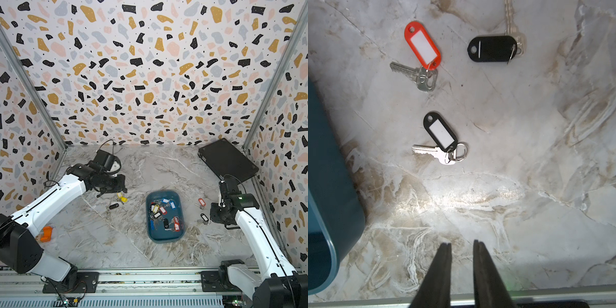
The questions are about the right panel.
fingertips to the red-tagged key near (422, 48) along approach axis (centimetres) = 14.4
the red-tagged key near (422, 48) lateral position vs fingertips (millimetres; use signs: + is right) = -44
